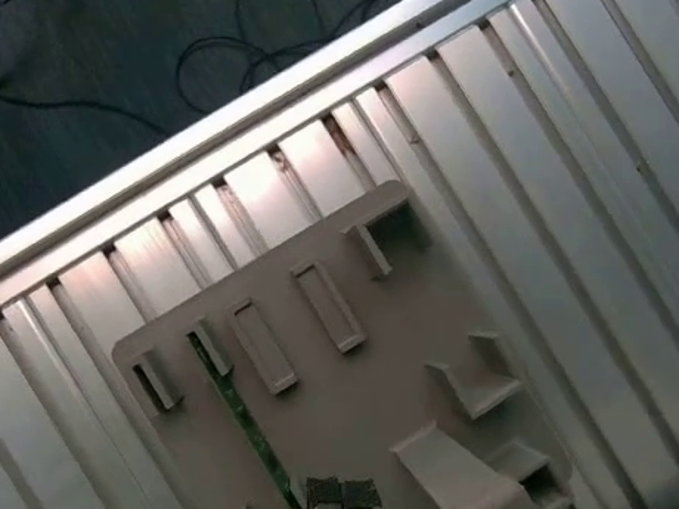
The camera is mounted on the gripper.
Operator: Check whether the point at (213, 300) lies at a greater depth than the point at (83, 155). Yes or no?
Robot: No.
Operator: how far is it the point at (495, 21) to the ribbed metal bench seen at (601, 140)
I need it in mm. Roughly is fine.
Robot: 103 millimeters.
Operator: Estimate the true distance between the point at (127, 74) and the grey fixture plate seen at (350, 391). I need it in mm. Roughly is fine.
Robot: 1049 millimeters.
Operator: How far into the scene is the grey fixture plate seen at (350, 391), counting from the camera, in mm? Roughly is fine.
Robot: 352 millimeters.
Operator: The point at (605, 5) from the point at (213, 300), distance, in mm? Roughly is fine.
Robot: 319 millimeters.
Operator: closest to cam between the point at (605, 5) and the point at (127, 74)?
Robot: The point at (605, 5).
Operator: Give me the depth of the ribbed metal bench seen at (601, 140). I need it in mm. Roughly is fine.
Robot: 389 millimeters.
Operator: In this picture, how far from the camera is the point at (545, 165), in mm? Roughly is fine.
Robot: 384 millimeters.
